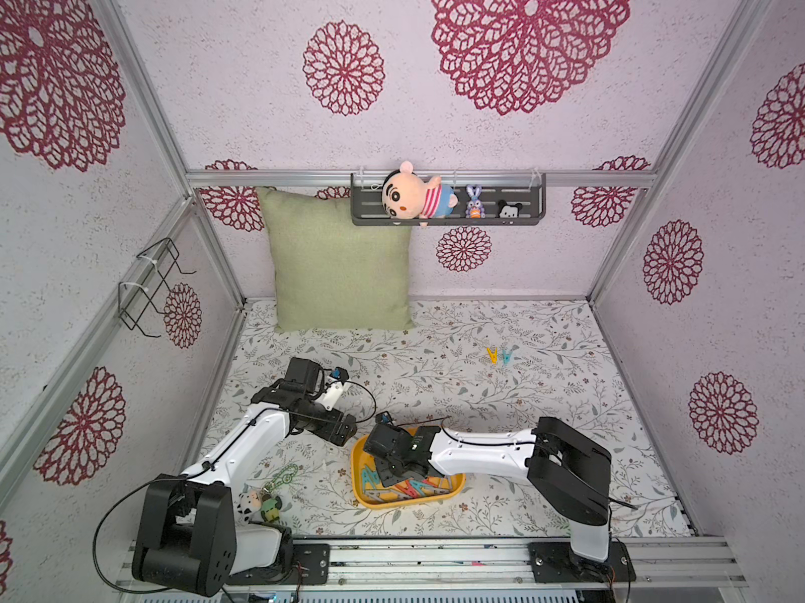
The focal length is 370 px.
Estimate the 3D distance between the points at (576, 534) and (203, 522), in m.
0.545
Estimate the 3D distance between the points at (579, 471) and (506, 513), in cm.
38.3
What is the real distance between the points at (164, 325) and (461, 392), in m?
0.765
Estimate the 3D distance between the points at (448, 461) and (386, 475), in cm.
23.3
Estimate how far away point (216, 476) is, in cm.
45.4
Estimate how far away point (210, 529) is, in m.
0.414
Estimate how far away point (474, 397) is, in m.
1.007
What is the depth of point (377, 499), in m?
0.835
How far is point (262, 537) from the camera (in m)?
0.601
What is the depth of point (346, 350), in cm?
111.2
